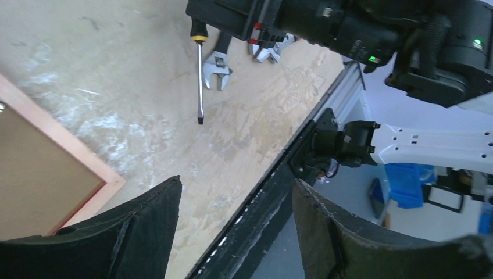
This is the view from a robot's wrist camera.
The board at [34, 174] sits 0.23 meters from the gripper's fingertips.
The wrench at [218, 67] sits 0.27 meters from the gripper's fingertips.
